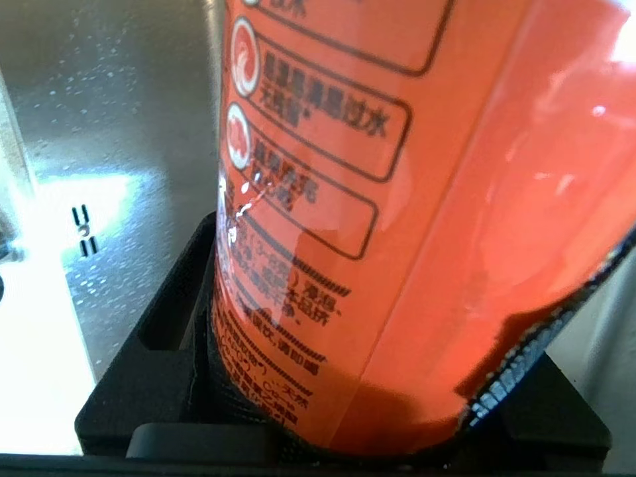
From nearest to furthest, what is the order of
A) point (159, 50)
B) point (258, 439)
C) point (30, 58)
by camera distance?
point (258, 439) → point (30, 58) → point (159, 50)

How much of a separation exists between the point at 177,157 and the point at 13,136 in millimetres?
154

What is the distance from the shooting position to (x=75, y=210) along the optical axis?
0.363m

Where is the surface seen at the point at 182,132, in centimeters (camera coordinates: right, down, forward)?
(-14.1, -11.0, 43.6)

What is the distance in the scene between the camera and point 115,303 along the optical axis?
0.419m

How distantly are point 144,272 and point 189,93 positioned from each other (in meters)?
0.192

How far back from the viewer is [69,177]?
351 mm

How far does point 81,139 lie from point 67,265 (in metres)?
0.113

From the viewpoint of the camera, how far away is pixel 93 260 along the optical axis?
15.27 inches

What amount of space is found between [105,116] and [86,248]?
0.121 meters

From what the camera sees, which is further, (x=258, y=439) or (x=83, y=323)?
(x=83, y=323)

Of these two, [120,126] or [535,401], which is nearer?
[535,401]

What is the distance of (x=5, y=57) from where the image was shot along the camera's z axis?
292 mm

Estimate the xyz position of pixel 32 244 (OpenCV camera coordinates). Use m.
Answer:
(-0.243, 0.005, 0.343)

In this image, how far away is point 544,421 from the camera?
7.3cm

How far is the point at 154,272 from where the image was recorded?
0.448 metres

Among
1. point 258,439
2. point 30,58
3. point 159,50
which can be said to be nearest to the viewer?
point 258,439

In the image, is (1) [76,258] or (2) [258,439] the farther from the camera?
(1) [76,258]

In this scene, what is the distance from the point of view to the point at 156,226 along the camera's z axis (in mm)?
439

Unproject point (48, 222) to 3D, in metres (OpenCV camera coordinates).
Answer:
(-0.230, -0.013, 0.347)

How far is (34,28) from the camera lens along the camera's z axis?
30.3 cm

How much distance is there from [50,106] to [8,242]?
0.377ft
